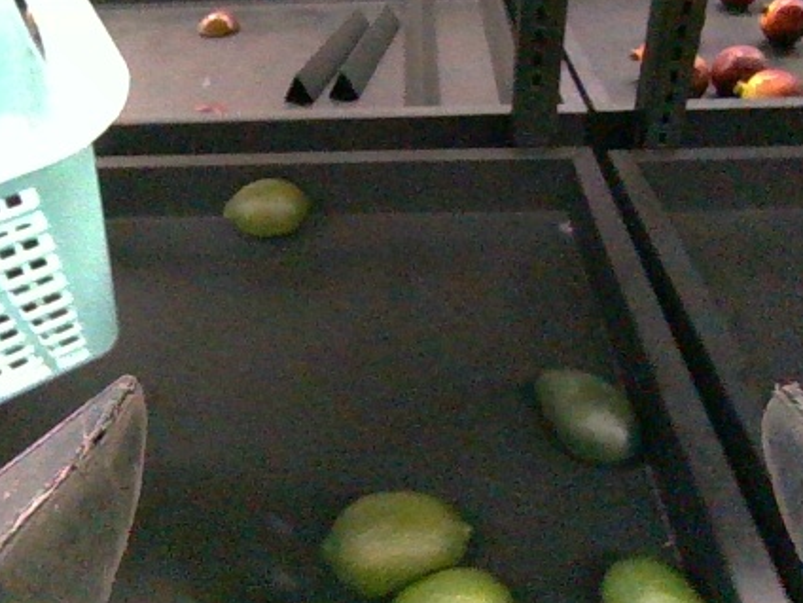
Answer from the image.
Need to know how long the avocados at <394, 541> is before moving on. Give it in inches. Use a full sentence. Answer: Physically, the avocados at <394, 541> is about 3.6 inches in length.
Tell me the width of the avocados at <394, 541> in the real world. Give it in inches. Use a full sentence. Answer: For the avocados at <394, 541>, the width is 2.5 inches.
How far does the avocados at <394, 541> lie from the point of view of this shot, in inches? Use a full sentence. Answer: The z-distance from the camera to the avocados at <394, 541> is 19.4 inches.
